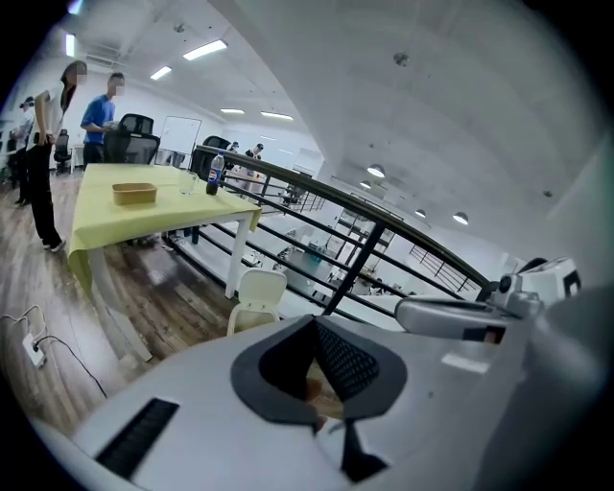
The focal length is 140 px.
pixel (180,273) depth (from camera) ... 97 cm
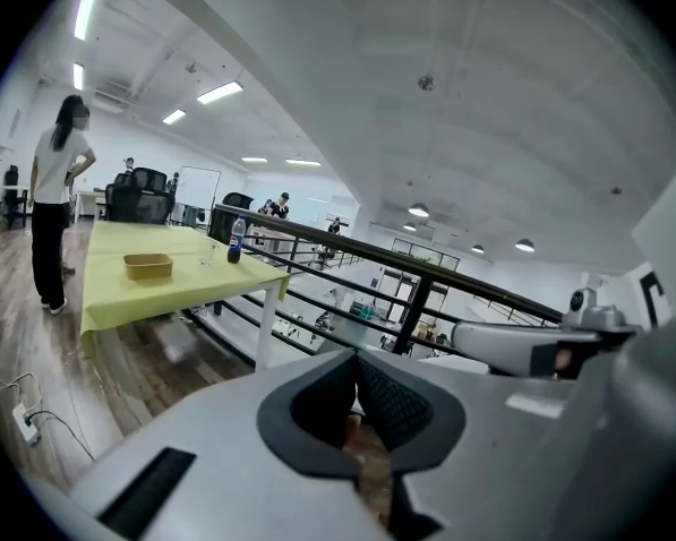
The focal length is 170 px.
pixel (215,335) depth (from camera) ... 115 cm
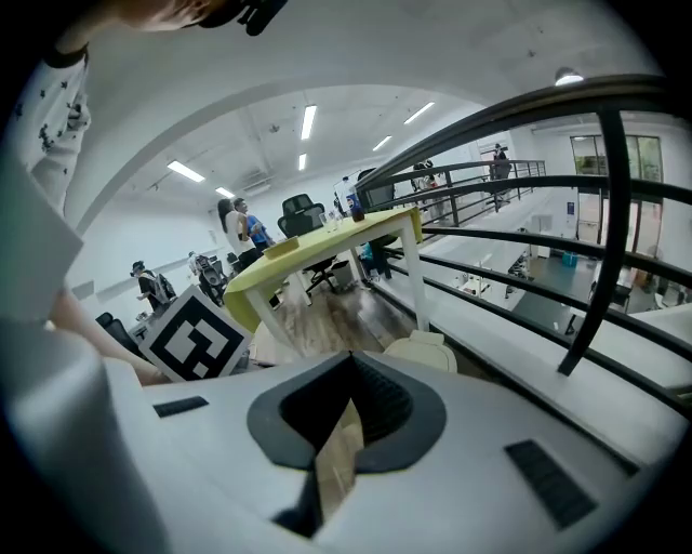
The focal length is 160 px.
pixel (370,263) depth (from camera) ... 175 cm
